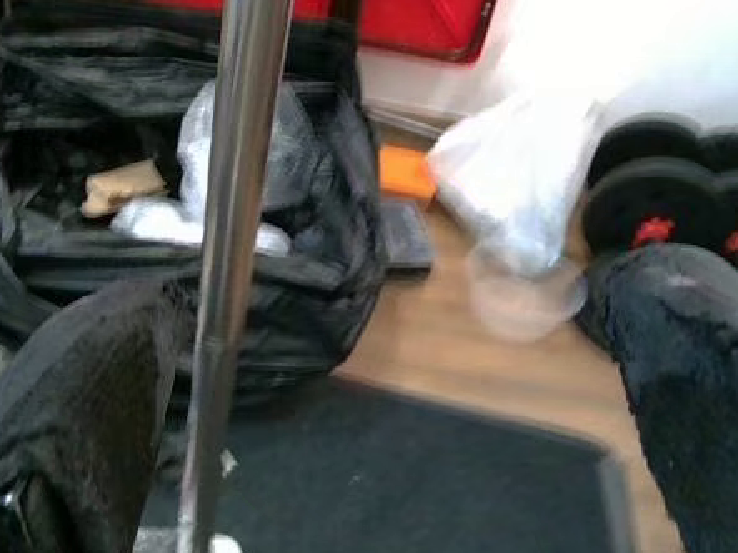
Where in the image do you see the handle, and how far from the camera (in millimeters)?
(247, 164), 160 millimeters

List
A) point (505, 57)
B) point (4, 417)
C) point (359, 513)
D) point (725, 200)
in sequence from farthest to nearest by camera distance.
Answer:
point (505, 57) → point (725, 200) → point (359, 513) → point (4, 417)

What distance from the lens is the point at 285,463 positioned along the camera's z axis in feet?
2.352

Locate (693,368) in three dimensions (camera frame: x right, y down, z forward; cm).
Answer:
(3.7, 1.0, 8.2)

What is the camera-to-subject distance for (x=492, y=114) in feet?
3.436

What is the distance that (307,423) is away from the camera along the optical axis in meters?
0.759

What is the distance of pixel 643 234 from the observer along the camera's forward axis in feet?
3.286

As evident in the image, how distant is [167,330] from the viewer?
0.311ft

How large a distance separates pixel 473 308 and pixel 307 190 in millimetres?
317

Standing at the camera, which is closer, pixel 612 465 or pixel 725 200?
pixel 612 465

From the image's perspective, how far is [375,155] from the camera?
0.751 metres

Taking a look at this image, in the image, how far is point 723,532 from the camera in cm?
7.8

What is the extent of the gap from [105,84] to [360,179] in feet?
1.034

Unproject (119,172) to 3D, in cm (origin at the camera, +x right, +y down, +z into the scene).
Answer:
(-30.7, -12.8, 80.5)

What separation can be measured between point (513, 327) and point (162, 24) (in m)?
0.601

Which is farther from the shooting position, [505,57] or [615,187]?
[505,57]

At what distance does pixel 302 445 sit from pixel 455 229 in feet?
1.595

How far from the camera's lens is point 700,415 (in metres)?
0.082
